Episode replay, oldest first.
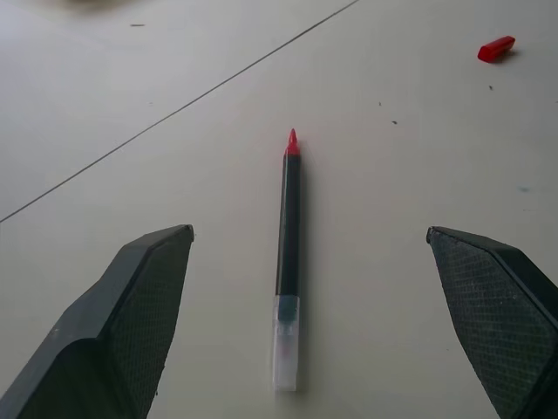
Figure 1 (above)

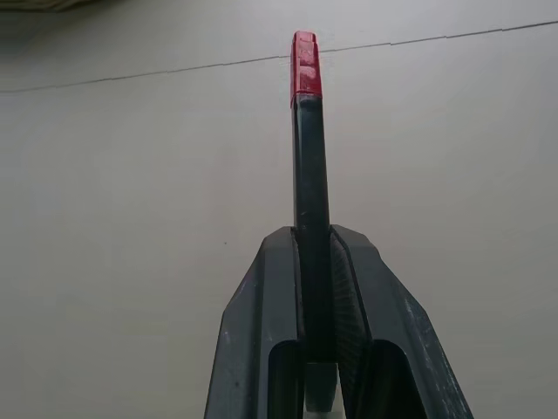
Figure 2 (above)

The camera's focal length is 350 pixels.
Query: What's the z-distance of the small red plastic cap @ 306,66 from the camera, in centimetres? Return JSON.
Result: {"answer_cm": 11.2}
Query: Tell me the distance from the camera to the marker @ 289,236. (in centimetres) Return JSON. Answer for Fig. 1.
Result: {"answer_cm": 17.1}
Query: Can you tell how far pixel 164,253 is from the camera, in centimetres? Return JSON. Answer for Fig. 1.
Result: {"answer_cm": 8.0}
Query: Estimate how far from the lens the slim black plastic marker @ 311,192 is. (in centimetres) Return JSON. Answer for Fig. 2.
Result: {"answer_cm": 9.4}
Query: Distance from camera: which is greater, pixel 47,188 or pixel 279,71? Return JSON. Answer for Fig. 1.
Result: {"answer": "pixel 279,71"}
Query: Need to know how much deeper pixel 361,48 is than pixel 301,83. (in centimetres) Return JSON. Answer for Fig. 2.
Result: {"answer_cm": 14.4}
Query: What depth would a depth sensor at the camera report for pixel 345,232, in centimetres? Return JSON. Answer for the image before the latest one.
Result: {"answer_cm": 18.4}
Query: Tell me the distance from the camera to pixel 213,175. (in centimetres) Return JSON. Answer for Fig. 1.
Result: {"answer_cm": 20.8}
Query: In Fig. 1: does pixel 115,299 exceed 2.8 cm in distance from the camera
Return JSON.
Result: {"answer": true}
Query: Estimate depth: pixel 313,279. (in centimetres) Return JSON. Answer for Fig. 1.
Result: {"answer_cm": 16.7}
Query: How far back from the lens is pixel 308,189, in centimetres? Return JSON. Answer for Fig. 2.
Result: {"answer_cm": 9.4}
